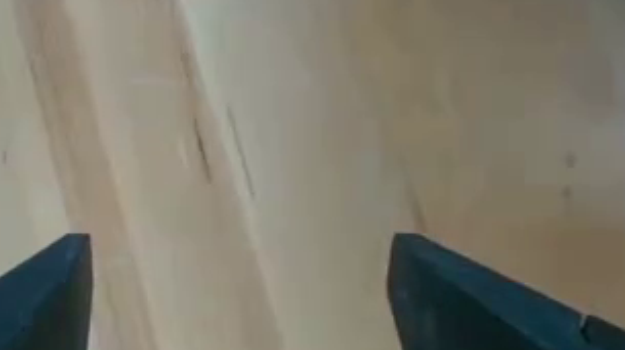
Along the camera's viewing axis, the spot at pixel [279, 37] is 17 cm out.
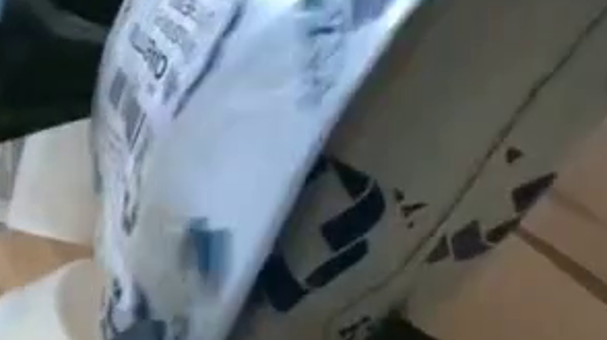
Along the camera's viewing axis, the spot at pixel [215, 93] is 10 cm out.
